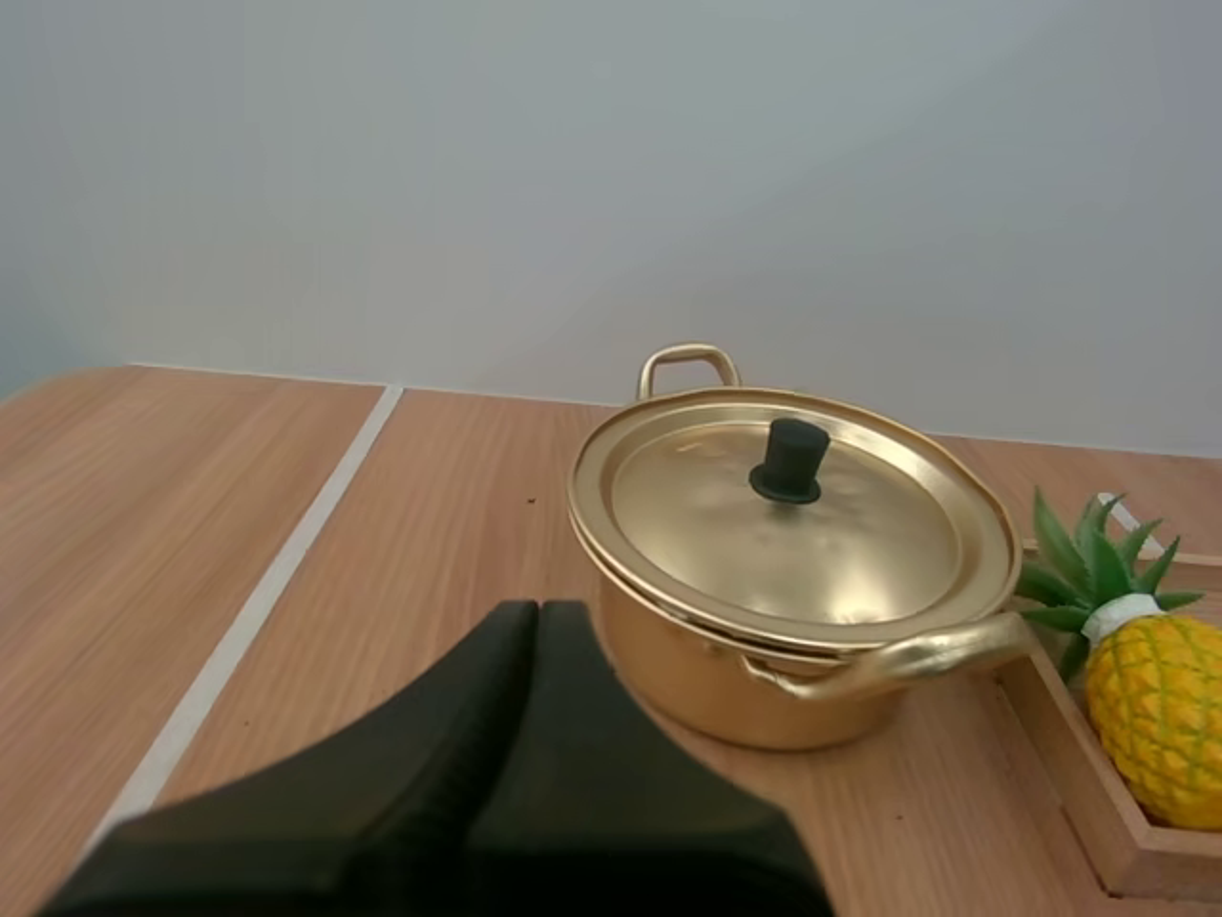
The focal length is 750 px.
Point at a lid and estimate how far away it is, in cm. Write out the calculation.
Location: (791, 520)
Edges: (589, 440), (997, 606)
Size in pixels = sqrt((997 - 589)^2 + (606 - 440)^2) = 440 px
Physical size ≈ 16.4 cm
Depth = focal length * physical size / size in pixels = 750 * 16.4 / 440 = 28.0 cm
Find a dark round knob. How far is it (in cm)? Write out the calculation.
Location: (795, 453)
Edges: (781, 502), (797, 419)
Size in pixels = sqrt((797 - 781)^2 + (502 - 419)^2) = 85 px
Physical size ≈ 3.1 cm
Depth = focal length * physical size / size in pixels = 750 * 3.1 / 85 = 27.4 cm
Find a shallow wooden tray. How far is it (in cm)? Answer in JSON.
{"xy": [1138, 858], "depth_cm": 22.7}
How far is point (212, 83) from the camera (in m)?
0.40
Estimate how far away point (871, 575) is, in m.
0.25
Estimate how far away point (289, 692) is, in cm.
27.8
